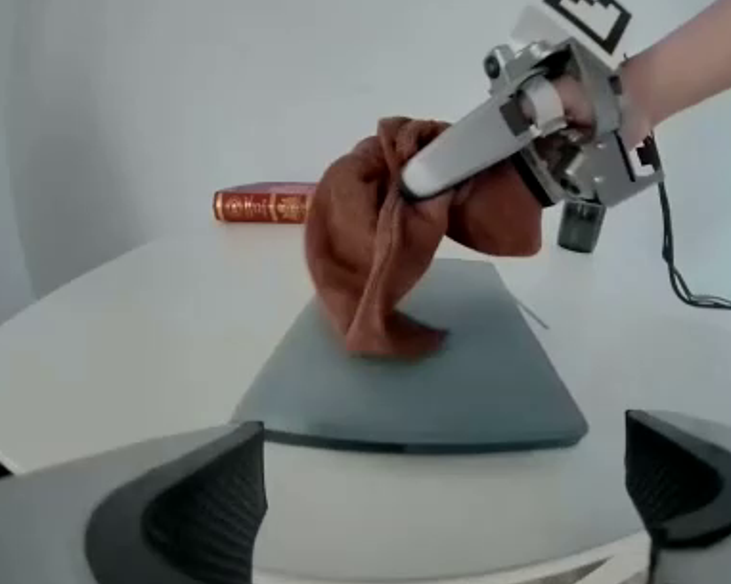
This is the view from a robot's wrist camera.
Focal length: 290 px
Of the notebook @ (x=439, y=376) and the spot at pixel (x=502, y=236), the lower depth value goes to the notebook @ (x=439, y=376).
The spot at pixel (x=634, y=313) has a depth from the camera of 8.1 inches.
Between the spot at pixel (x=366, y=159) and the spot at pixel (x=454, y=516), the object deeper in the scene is the spot at pixel (x=366, y=159).
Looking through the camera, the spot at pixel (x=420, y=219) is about 6.4 inches away.
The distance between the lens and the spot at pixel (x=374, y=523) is 3.5 inches.
